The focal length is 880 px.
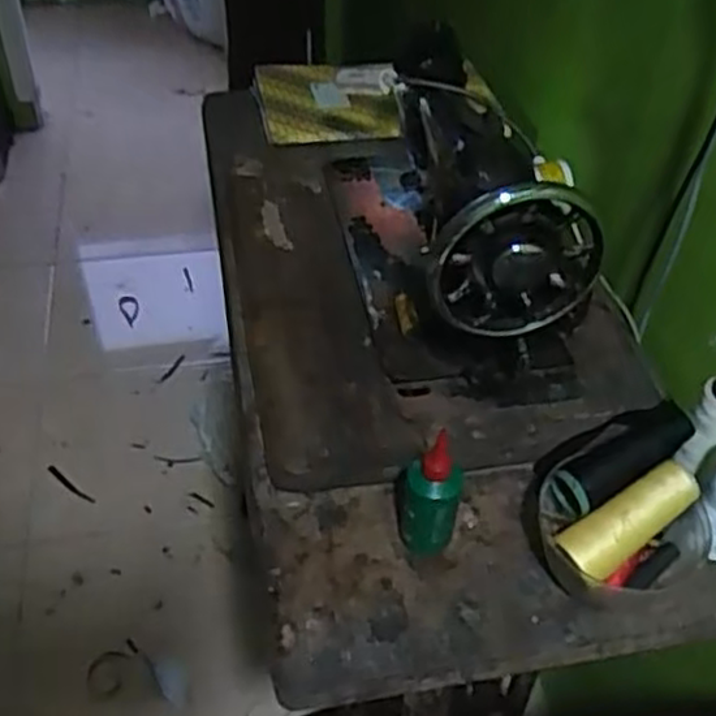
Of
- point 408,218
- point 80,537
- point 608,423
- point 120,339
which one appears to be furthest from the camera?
point 120,339

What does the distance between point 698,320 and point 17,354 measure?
1.598 m

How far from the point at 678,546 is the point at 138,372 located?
4.667ft

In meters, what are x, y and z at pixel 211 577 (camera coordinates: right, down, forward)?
(-0.249, 0.372, 1.495)

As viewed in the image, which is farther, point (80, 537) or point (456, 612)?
point (80, 537)

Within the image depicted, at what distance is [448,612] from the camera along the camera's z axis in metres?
0.641

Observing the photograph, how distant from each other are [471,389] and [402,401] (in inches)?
2.53

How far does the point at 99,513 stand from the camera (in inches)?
62.49

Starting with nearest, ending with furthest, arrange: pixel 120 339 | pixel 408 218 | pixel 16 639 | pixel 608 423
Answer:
1. pixel 608 423
2. pixel 408 218
3. pixel 16 639
4. pixel 120 339

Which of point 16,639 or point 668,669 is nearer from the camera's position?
point 668,669

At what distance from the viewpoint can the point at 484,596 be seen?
0.650m

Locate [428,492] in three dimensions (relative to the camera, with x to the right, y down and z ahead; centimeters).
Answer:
(5.1, 9.7, 63.0)

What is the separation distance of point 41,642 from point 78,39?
6.412ft

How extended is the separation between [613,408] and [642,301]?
0.194 meters

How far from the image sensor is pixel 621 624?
63.6 cm

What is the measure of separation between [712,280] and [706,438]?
7.48 inches

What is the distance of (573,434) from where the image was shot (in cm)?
74.2

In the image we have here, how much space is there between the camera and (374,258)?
0.910 m

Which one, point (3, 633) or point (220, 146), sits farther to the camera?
point (3, 633)

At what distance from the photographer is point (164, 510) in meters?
1.595

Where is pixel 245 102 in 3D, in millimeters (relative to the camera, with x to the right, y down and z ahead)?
(-146, -332, 1138)

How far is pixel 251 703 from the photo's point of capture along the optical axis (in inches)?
52.56

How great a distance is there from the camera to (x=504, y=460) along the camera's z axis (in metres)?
0.737
